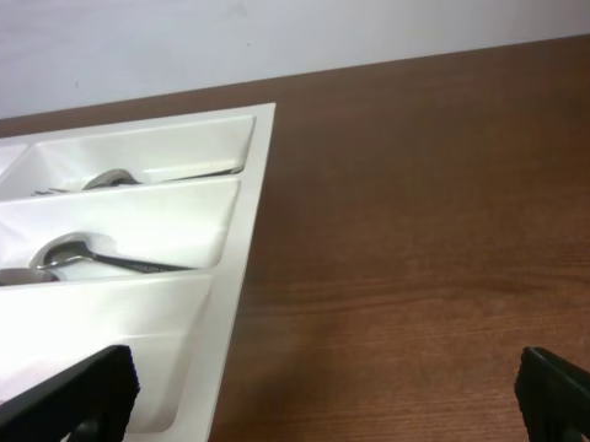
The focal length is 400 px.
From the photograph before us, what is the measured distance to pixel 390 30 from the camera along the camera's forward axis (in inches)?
21.37

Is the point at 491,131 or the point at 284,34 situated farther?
the point at 284,34

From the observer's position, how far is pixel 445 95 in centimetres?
47.1

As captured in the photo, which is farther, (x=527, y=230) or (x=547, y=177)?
(x=547, y=177)

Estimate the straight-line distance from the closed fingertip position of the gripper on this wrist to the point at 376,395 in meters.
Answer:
0.15

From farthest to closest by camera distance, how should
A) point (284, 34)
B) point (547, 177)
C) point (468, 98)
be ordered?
point (284, 34)
point (468, 98)
point (547, 177)

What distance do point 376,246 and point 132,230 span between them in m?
0.22

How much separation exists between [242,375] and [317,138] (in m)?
0.28

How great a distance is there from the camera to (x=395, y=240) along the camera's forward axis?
313 mm

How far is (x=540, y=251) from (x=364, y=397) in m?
0.17

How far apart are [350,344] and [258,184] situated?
137 mm

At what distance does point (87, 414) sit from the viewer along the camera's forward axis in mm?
81

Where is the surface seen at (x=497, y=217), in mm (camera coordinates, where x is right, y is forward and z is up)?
(164, 311, 2)

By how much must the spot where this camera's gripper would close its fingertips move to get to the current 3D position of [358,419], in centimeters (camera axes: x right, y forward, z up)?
(2.9, 12.5, -7.6)

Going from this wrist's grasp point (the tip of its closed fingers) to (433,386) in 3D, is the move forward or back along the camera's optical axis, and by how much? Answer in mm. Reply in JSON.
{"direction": "forward", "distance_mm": 130}

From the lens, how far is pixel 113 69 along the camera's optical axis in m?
0.59

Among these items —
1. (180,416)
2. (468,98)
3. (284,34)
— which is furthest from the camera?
(284,34)

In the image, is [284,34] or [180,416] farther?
[284,34]

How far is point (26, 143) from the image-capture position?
44.4cm

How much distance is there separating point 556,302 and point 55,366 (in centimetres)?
34.0

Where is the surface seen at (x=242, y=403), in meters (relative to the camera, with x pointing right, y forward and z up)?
(-0.031, 0.240, -0.109)

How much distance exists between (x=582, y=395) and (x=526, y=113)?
42.5 cm

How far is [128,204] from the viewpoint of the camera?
350 millimetres

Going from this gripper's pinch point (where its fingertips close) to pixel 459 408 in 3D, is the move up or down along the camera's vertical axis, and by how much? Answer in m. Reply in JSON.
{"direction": "down", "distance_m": 0.069}

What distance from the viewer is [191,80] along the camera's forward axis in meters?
0.60

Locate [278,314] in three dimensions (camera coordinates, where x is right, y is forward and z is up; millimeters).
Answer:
(-11, 282, -66)

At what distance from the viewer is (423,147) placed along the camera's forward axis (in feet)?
1.31
